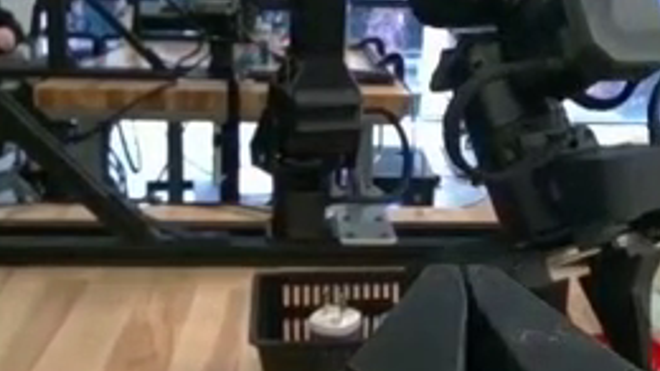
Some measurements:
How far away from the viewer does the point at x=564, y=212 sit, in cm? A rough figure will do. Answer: Looks like 42 cm.
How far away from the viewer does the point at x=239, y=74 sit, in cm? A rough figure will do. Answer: Looks like 177 cm.
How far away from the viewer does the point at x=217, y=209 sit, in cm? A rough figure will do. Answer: Looks like 86 cm.
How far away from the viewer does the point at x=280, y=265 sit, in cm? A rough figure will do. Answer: Looks like 73 cm.
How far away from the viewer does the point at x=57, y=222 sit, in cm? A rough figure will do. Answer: Looks like 78 cm.
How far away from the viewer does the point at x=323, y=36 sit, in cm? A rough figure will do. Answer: Looks like 68 cm.
